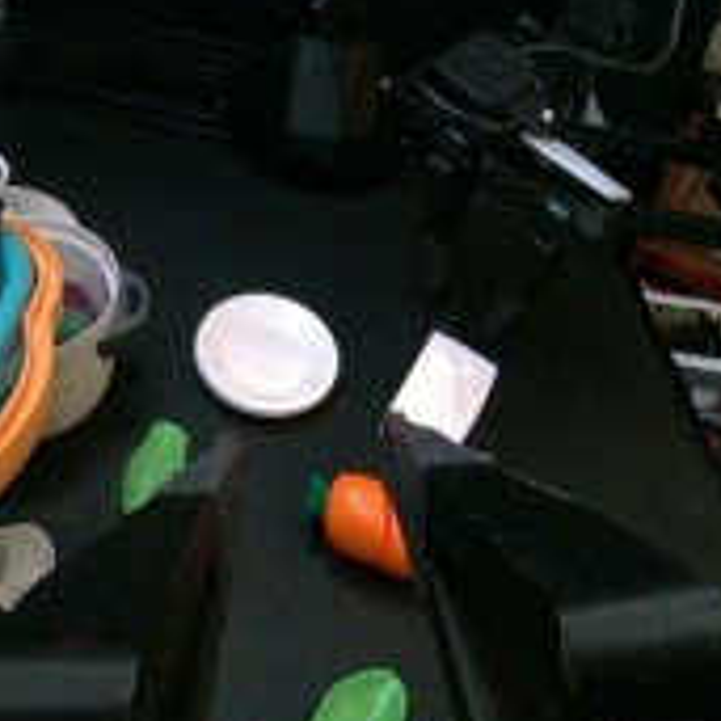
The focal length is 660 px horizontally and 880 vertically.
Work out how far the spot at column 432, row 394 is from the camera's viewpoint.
around 50.0 cm
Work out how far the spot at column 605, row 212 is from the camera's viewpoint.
around 43.5 cm
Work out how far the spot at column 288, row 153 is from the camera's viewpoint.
around 66.5 cm
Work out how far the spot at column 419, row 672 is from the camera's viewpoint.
around 36.6 cm
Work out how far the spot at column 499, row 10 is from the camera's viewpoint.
around 85.3 cm
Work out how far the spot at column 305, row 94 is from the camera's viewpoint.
around 66.4 cm
